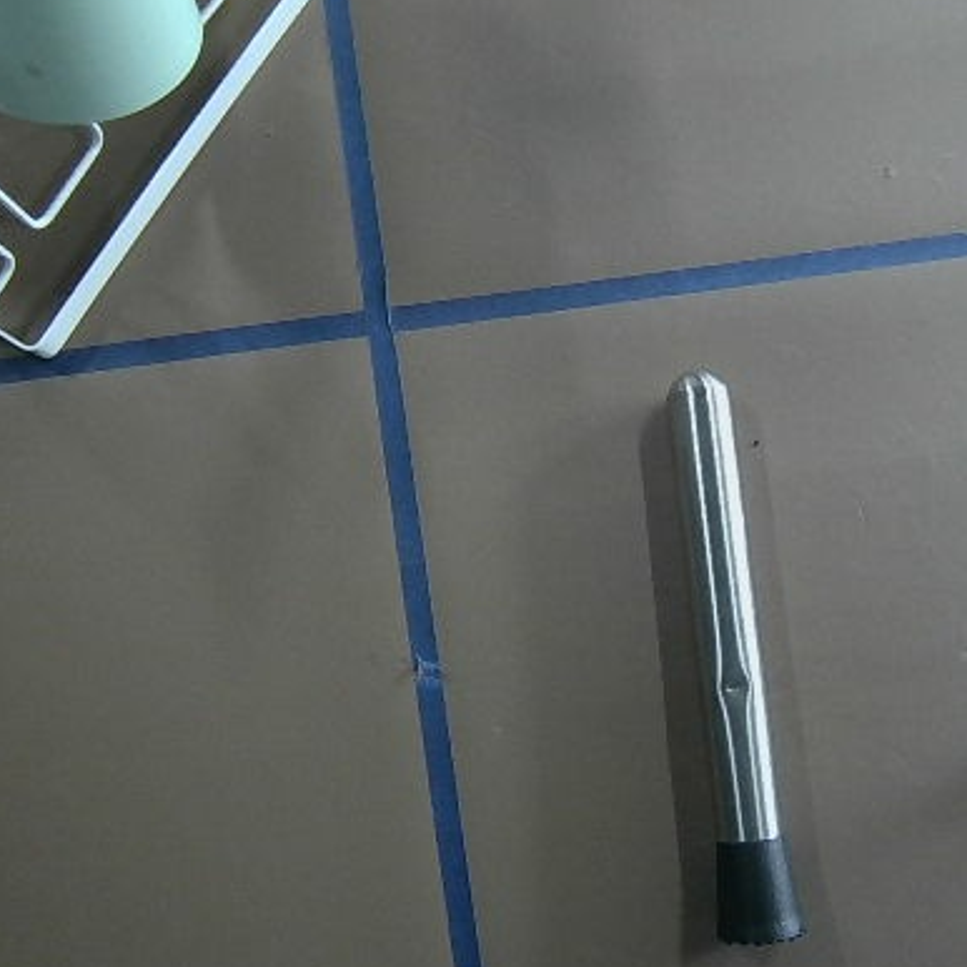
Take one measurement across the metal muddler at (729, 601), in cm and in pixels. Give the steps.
True size ≈ 20.8 cm
Edges: (707, 370), (762, 944)
Apparent size = √((762 - 707)² + (944 - 370)²) = 577 px
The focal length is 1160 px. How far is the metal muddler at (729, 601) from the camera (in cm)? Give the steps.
Distance from the camera = focal length × true size / apparent size = 1160 × 20.8 / 577 = 41.8 cm
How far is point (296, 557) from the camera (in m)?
0.435
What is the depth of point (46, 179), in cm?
43.8
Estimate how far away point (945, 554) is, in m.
0.451
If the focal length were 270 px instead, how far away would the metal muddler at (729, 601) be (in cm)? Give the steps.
Distance from the camera = focal length × true size / apparent size = 270 × 20.8 / 577 = 9.7 cm
